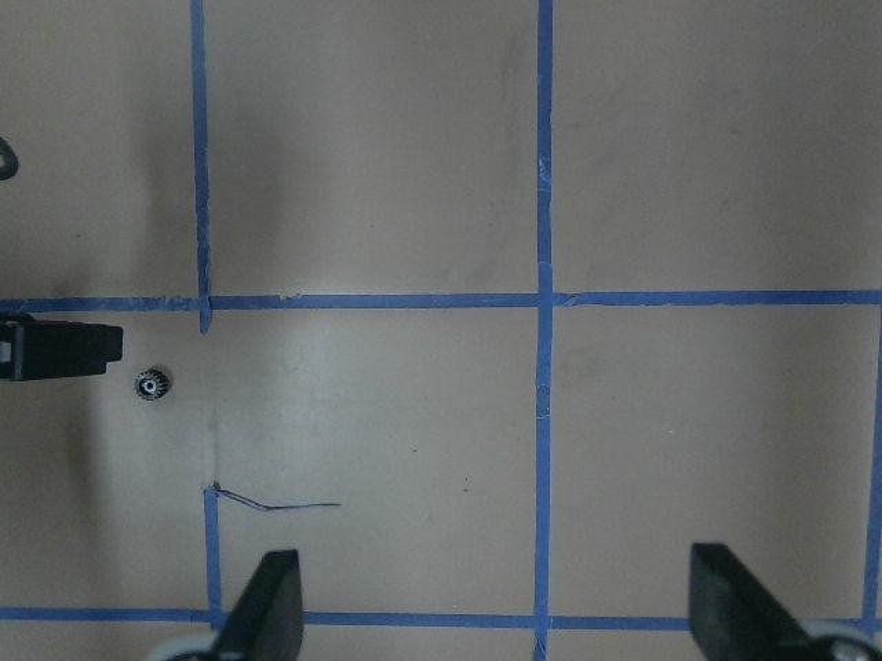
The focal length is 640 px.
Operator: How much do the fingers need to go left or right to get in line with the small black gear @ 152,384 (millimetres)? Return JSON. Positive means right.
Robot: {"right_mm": -228}
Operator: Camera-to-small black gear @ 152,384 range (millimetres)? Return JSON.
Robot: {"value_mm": 472}
